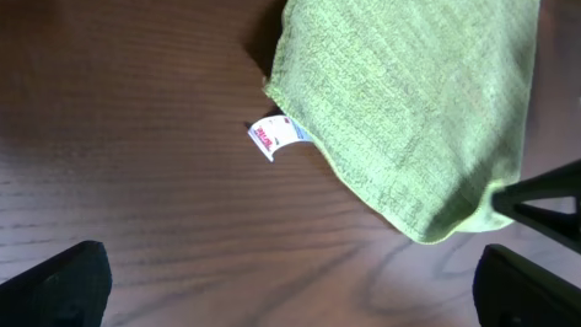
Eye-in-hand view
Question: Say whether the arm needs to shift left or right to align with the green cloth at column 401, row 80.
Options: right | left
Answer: right

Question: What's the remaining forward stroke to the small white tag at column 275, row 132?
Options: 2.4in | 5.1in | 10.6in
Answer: 5.1in

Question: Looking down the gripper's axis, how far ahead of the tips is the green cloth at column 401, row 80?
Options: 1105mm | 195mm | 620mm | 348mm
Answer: 195mm

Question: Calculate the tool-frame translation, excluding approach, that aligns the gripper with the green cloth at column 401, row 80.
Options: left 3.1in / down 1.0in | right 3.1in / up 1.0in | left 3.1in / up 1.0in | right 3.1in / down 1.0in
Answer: right 3.1in / down 1.0in

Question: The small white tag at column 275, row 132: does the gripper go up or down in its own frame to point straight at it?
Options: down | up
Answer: down

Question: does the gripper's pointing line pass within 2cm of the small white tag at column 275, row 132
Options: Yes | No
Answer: No

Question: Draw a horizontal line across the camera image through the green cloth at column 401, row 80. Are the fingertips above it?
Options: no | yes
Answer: no

